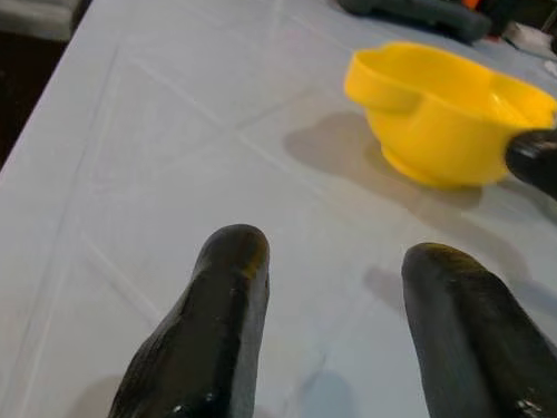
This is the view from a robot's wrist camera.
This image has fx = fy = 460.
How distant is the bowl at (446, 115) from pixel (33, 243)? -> 18.1cm
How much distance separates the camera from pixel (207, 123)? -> 25.3cm
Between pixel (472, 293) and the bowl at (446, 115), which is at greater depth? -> the bowl at (446, 115)
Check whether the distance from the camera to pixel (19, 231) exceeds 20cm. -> no
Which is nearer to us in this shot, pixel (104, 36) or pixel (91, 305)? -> pixel (91, 305)
